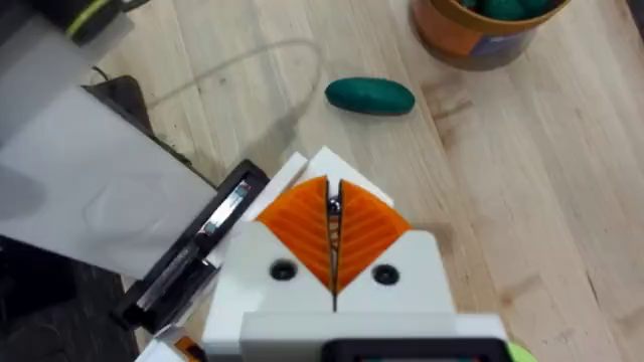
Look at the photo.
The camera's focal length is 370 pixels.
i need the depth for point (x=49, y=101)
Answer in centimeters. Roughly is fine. 12 centimetres
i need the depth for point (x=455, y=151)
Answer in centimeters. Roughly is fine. 39 centimetres
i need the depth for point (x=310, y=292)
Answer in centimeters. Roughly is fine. 11 centimetres
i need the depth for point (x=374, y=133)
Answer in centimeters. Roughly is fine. 40 centimetres
